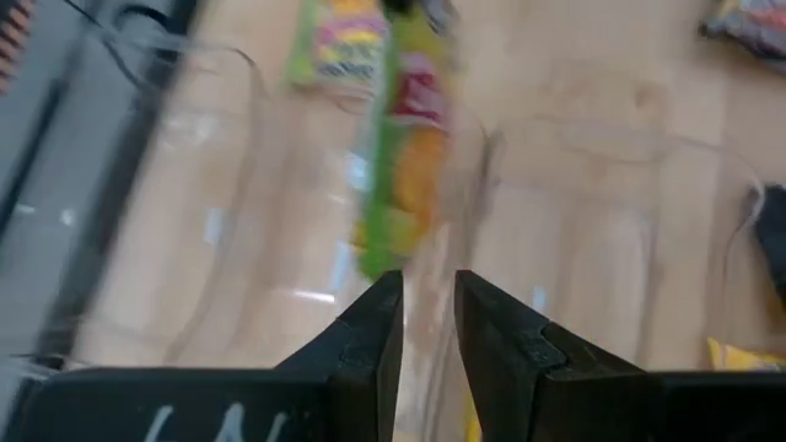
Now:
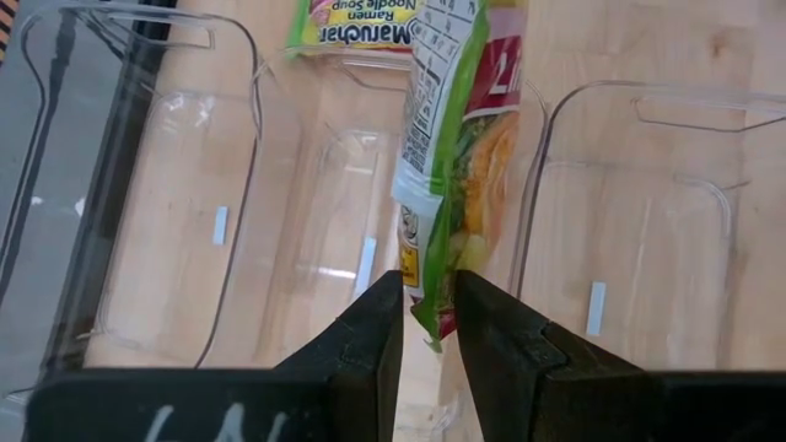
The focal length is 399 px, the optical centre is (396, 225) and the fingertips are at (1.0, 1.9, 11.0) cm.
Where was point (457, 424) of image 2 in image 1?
[434, 424]
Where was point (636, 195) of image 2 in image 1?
[569, 215]
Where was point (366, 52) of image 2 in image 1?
[352, 85]
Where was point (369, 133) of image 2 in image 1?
[349, 153]
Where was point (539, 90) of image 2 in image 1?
[484, 122]
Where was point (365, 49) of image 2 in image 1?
[351, 83]
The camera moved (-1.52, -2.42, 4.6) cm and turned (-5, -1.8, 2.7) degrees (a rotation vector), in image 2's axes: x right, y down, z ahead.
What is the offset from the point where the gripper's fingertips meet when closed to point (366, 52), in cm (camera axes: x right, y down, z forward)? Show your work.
Match in image 1: (352, 85)
Lens distortion: small, but the point shifts too little to triangulate reliably
Estimated depth ≈ 31.8 cm
Right of the camera = (x - centre x) × depth / focal length = (366 - 396) × 31.8 / 399 = -2.4 cm
Down from the camera = (y - centre y) × depth / focal length = (52 - 225) × 31.8 / 399 = -13.8 cm
From the fingertips = (right, down, depth) - fingertips = (-2.4, -13.8, 31.8) - (1.0, 1.9, 11.0) = (-3.4, -15.7, 20.8) cm
Between the fingers? no
